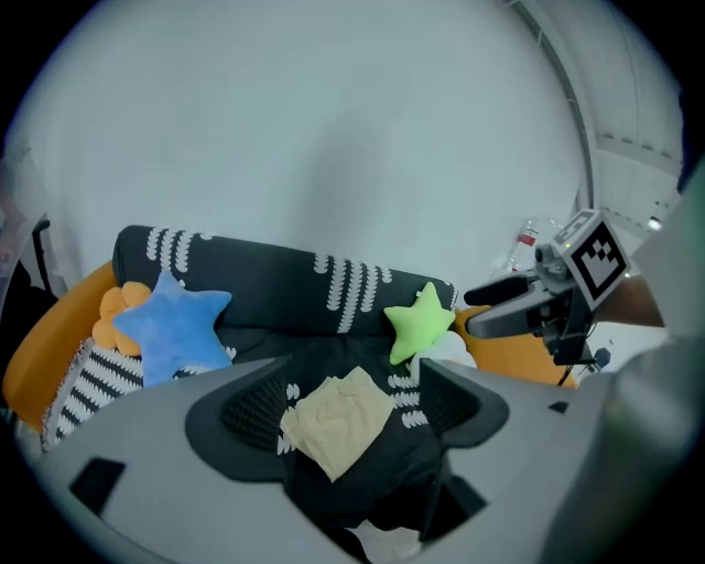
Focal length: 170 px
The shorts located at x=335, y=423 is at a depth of 321 mm.
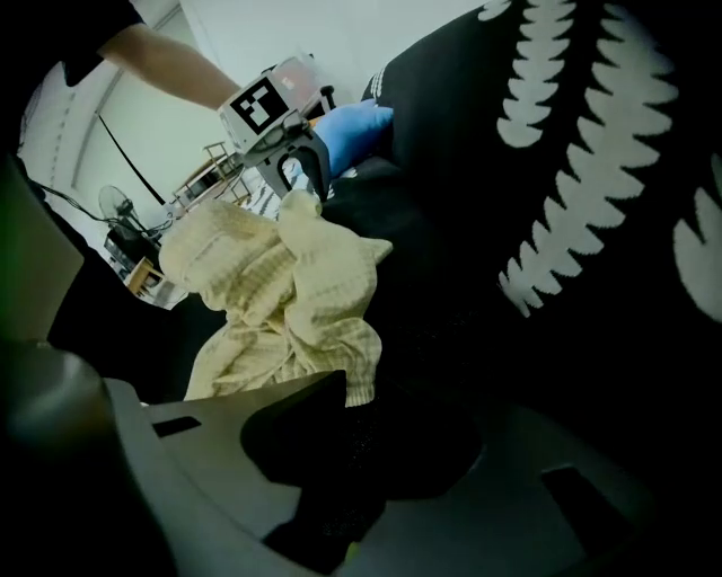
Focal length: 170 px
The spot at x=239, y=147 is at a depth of 140 mm.
